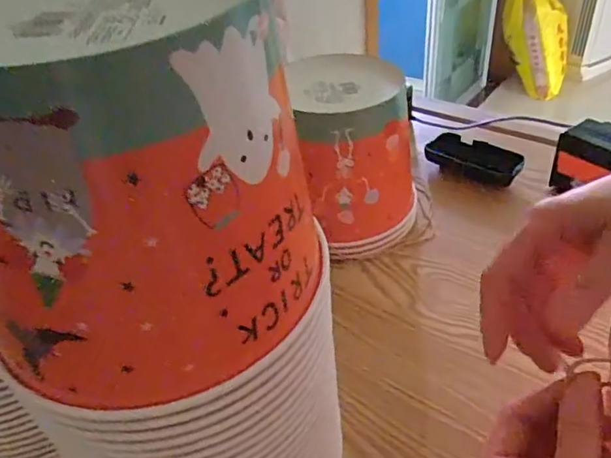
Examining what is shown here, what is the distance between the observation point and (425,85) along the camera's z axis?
246.5cm

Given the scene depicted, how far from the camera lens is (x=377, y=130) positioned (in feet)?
1.492

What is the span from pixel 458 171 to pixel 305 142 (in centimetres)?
22.9

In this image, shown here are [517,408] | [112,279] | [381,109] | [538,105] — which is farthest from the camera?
[538,105]

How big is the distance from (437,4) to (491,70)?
0.470 m

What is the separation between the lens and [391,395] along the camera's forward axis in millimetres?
395

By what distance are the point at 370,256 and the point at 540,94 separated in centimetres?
229.5

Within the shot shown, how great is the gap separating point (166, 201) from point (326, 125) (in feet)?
0.993

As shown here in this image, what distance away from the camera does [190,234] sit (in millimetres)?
168

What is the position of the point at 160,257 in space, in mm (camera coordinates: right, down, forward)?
(-47, 9, 167)

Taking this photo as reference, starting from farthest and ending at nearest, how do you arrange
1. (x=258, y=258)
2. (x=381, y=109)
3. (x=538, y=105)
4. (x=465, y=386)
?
1. (x=538, y=105)
2. (x=381, y=109)
3. (x=465, y=386)
4. (x=258, y=258)

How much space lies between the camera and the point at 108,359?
0.610 ft

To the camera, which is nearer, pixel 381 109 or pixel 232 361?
pixel 232 361

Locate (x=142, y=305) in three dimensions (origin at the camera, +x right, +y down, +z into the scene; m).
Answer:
(-0.055, 0.026, 0.176)

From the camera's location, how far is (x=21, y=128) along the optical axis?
0.448 ft

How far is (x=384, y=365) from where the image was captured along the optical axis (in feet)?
1.366

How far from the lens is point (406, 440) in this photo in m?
0.367

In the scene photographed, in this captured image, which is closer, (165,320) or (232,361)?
(165,320)

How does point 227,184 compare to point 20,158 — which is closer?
point 20,158

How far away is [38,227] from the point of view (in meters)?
0.153

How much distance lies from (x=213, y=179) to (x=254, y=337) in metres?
0.073

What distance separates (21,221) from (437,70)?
242.6cm

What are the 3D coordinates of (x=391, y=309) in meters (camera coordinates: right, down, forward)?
(0.077, 0.072, 0.461)
